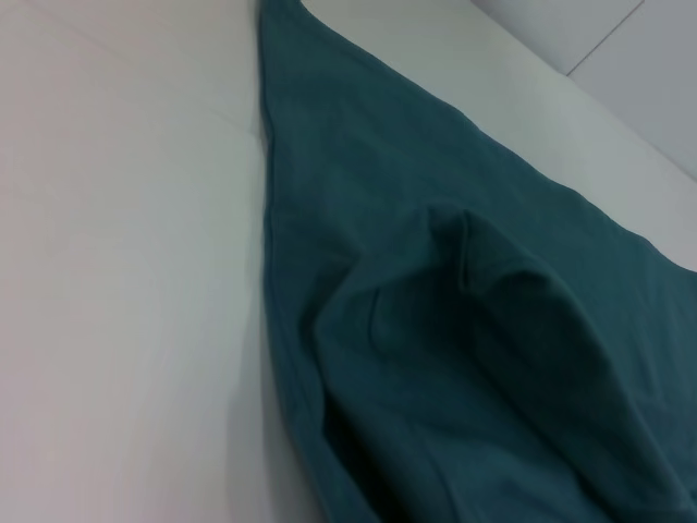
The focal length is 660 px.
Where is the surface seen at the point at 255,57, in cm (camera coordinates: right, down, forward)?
(-4.9, -11.9, 37.9)

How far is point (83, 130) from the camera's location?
9.88 inches

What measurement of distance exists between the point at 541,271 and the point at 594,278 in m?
0.228

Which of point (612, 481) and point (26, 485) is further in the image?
point (612, 481)

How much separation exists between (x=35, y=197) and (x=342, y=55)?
0.281 meters

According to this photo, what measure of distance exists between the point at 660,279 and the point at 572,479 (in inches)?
14.15

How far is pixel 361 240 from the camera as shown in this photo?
322 mm

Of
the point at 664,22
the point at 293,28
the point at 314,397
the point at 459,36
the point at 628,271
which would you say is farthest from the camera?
the point at 664,22

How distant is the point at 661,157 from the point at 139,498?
102.3cm

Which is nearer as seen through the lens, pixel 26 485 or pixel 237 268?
pixel 26 485

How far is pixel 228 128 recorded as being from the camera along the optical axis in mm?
316

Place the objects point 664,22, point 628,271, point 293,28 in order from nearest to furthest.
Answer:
point 293,28 → point 628,271 → point 664,22

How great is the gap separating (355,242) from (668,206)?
652mm

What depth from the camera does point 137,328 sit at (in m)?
0.209

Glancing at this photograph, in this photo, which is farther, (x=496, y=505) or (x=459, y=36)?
(x=459, y=36)

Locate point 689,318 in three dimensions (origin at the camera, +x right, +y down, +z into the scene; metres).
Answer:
(0.302, 0.045, 0.582)

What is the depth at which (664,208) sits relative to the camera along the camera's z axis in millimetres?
812

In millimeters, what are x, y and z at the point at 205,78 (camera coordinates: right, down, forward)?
(-67, -93, 330)

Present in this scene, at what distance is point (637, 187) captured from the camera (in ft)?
2.578

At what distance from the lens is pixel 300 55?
40.8 centimetres

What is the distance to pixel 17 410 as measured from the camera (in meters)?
0.170

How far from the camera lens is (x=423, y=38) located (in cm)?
61.6

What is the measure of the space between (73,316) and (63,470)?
0.048m
